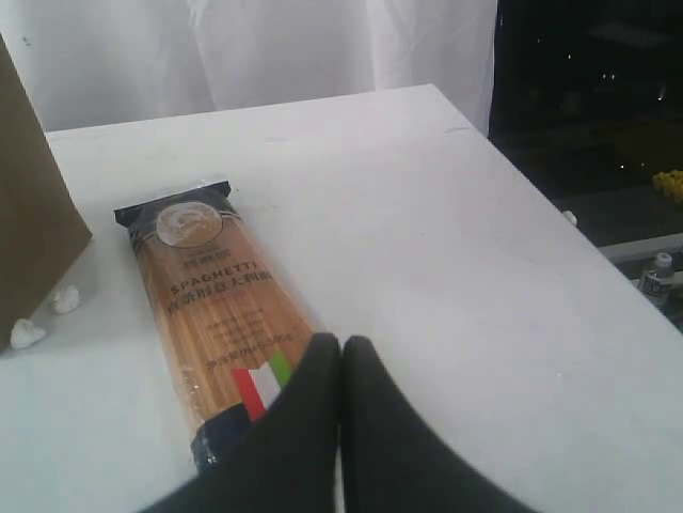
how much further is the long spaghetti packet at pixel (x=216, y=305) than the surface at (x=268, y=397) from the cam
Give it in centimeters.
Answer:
around 5.9 cm
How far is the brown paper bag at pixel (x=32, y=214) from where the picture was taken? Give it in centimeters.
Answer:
around 38.9 cm
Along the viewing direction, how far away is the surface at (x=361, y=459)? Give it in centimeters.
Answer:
around 7.1 cm
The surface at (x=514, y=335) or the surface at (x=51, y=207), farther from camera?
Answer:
the surface at (x=51, y=207)
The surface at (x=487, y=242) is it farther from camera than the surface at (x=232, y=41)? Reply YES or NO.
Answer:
NO
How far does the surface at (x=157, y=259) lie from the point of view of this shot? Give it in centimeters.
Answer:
around 39.0 cm
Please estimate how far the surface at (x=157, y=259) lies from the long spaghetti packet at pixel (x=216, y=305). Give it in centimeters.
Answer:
around 7.8 cm
